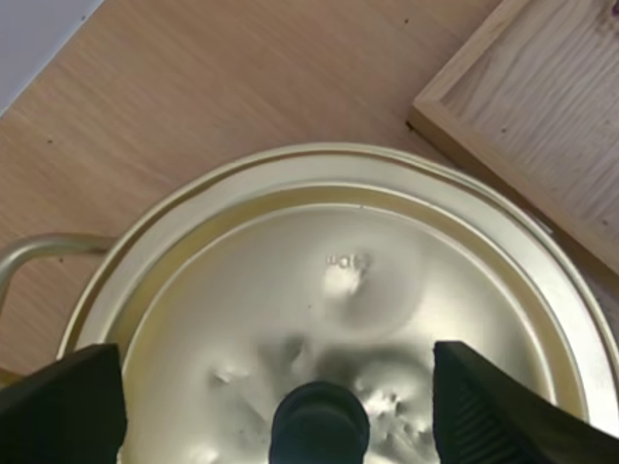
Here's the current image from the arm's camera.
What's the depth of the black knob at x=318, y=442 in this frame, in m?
roughly 0.133 m

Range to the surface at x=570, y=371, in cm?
roughly 15.4 cm

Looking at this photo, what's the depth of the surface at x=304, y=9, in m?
roughly 0.249 m

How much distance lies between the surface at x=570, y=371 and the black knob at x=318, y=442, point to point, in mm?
roughly 76 mm

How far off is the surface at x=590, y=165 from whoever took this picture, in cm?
roughly 22.0 cm

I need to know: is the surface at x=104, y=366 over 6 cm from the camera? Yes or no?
yes

